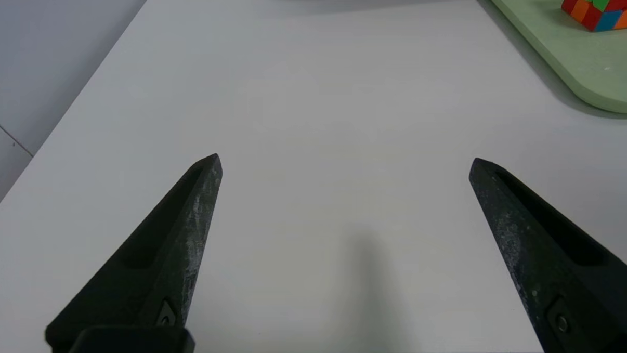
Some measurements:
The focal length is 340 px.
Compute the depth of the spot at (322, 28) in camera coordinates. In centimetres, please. 36.3
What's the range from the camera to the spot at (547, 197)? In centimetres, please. 19.7
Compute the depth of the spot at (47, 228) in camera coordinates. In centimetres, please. 21.9
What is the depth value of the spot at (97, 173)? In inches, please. 9.8
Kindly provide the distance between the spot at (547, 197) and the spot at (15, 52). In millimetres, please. 409
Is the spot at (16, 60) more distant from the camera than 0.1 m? yes
